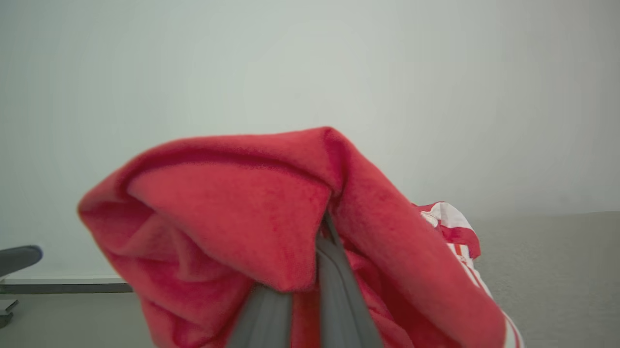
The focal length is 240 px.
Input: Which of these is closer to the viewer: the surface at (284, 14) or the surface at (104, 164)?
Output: the surface at (284, 14)
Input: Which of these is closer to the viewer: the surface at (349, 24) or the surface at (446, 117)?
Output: the surface at (349, 24)
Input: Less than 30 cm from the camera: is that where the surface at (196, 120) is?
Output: no
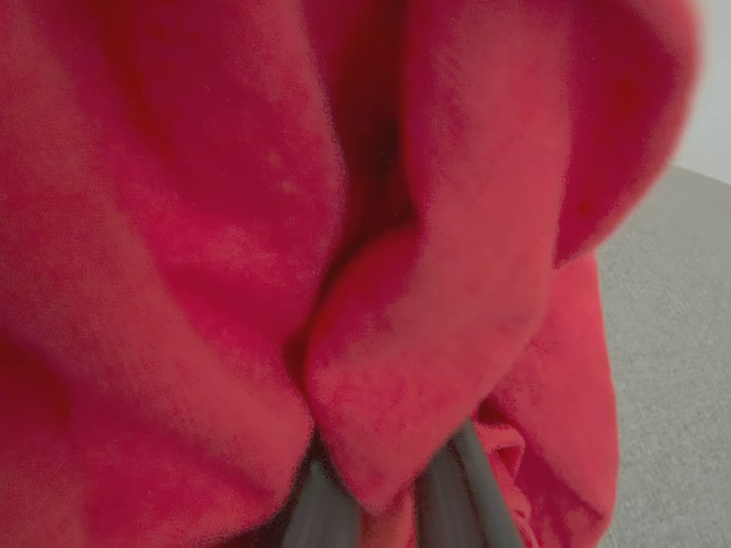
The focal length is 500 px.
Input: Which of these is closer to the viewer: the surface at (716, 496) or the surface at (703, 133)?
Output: the surface at (716, 496)
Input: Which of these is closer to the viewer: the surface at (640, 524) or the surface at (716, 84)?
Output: the surface at (640, 524)
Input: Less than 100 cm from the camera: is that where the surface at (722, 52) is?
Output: yes
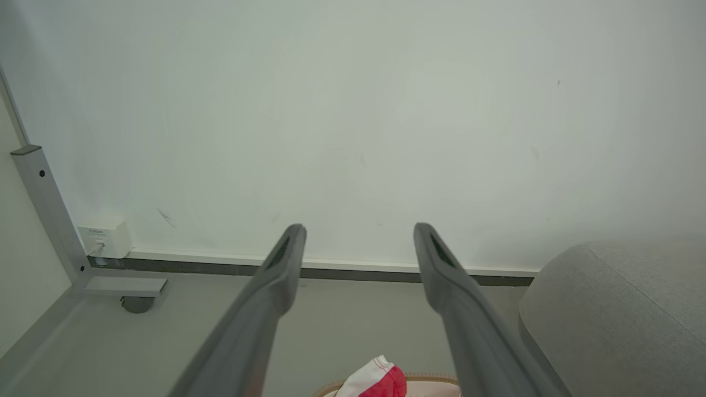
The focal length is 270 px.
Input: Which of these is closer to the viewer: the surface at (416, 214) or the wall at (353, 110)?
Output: the wall at (353, 110)
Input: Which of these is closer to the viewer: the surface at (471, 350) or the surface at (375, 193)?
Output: the surface at (471, 350)
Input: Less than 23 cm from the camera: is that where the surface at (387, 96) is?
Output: no
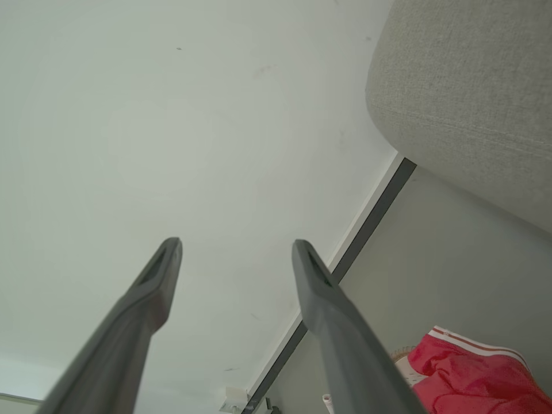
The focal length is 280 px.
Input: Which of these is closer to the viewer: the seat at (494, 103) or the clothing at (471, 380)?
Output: the seat
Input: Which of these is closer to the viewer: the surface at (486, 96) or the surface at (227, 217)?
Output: the surface at (486, 96)
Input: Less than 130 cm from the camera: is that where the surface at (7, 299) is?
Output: yes
